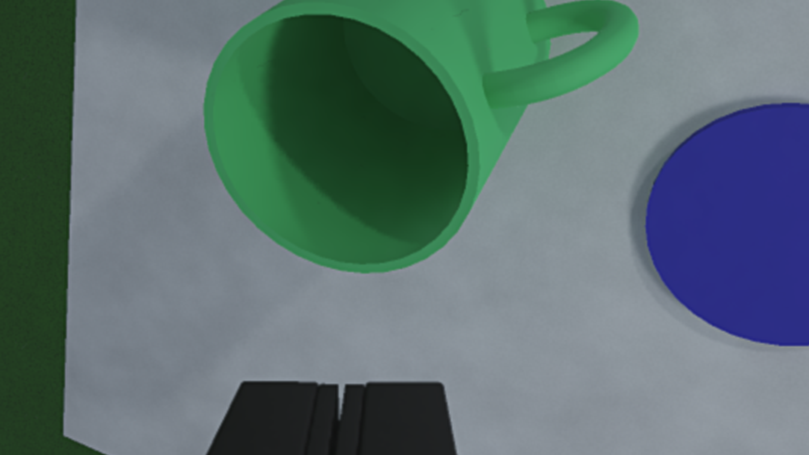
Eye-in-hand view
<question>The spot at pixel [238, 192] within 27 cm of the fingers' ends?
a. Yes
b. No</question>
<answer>a.</answer>
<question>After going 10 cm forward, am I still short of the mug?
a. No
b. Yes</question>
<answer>b.</answer>
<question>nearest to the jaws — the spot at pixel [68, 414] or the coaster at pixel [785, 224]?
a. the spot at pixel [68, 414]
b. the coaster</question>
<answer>b.</answer>
